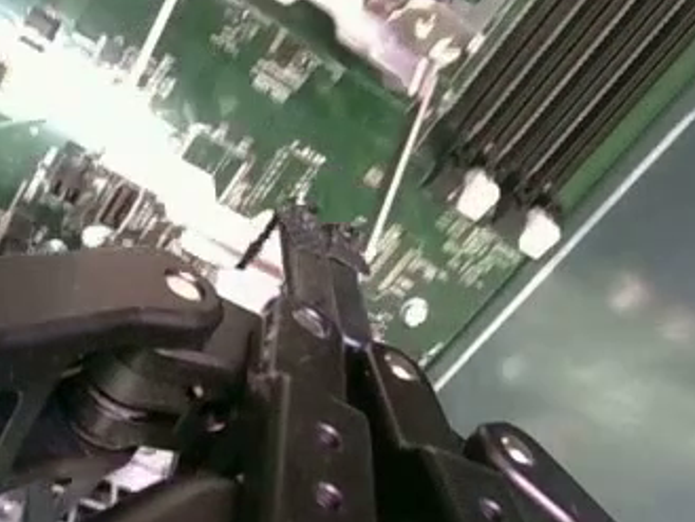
Could you check which is nearer to the camera, the spot at column 208, row 292 or the spot at column 497, row 362?
Answer: The spot at column 208, row 292
How much farther away does the spot at column 412, row 165 sit than the spot at column 220, row 368?
Answer: 11.0 centimetres
Is the separation between the spot at column 265, row 440 and the camera under 16 centimetres? (Y/N)
Answer: Y
Would the spot at column 246, row 288 be more than 33 centimetres from the camera in this shot? (Y/N)
Answer: N
Distance between the spot at column 412, row 165 and the spot at column 497, row 362 please
Answer: 5.8 centimetres
From the camera, how far is the spot at column 294, row 324?
Answer: 12.0 centimetres
